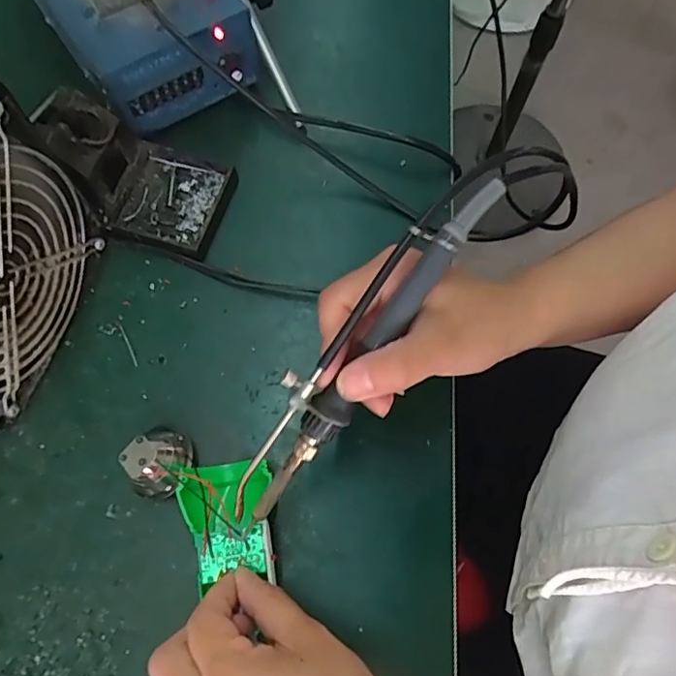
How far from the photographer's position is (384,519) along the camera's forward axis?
32.8 cm

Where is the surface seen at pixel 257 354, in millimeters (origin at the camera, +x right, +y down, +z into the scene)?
(-53, 12, 360)

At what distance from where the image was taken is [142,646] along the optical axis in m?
0.296

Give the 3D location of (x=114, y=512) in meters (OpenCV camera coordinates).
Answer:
(-0.131, 0.103, 0.321)

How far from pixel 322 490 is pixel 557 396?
28.8cm

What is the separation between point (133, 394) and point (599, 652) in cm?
28.3

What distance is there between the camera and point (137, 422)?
339mm

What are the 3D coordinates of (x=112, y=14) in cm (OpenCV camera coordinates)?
(-13.6, -19.5, 34.3)

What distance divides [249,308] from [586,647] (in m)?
0.266

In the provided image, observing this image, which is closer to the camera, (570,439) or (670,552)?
(670,552)

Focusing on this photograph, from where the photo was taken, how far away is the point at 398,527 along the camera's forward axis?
1.073 feet

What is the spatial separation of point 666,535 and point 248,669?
17.3 cm

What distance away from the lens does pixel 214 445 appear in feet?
1.101

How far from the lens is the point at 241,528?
0.974ft

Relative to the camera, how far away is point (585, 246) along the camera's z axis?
321mm

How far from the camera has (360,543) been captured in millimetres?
323

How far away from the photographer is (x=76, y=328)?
0.357 meters

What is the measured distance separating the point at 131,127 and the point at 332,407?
0.247 m

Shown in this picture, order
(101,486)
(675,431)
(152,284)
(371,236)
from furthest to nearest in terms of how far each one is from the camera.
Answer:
(371,236) > (152,284) > (101,486) > (675,431)

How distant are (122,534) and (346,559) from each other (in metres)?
0.131

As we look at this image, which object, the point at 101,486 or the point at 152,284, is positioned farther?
the point at 152,284

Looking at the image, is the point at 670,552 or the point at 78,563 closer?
the point at 670,552

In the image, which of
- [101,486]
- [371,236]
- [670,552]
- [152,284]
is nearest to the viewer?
[670,552]
